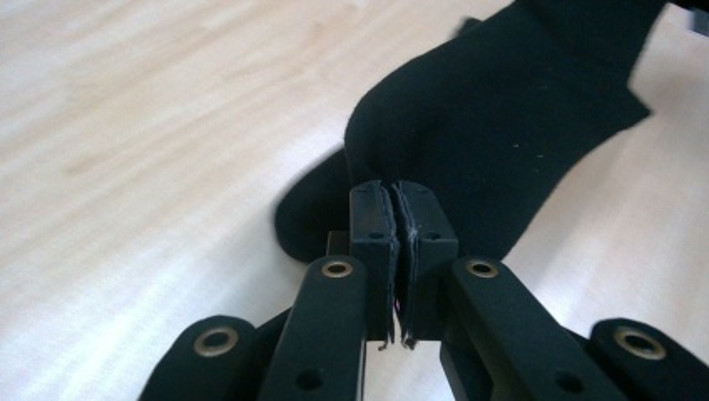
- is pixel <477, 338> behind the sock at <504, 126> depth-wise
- No
